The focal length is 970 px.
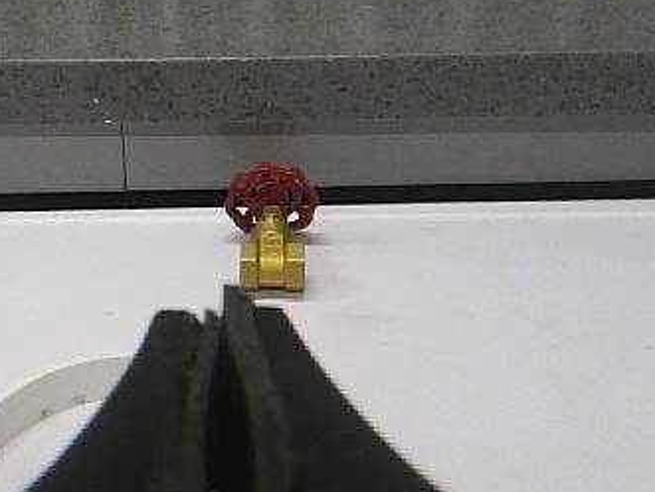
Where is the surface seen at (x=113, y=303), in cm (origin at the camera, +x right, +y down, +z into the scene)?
(-11.0, 3.0, 49.6)

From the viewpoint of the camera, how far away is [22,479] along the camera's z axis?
0.383 metres

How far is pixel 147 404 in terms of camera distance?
3.78 inches

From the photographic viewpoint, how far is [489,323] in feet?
1.618

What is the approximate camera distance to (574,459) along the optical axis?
0.409 meters

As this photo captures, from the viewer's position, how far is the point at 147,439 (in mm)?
89

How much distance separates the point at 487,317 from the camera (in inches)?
19.62

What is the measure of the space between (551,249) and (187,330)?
0.466 metres

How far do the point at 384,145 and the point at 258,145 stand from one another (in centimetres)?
7.7

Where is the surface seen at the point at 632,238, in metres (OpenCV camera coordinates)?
(0.169, -0.006, 0.573)

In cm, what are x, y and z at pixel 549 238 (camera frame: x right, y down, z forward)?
(12.4, -0.6, 57.1)

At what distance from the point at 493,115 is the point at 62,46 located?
25.9 centimetres

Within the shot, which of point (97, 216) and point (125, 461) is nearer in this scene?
point (125, 461)

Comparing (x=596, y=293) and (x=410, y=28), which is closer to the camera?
(x=596, y=293)

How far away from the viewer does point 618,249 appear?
1.842 feet

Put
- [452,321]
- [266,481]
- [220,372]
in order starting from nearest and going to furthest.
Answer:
[266,481], [220,372], [452,321]

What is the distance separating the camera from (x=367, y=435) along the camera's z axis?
9.1 centimetres

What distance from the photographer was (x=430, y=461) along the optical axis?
404mm

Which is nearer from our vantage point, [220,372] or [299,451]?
[299,451]

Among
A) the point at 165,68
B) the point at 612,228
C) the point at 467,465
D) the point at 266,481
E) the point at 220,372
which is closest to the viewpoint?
the point at 266,481

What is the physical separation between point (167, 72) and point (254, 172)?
8.0 centimetres

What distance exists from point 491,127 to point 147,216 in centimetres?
21.4
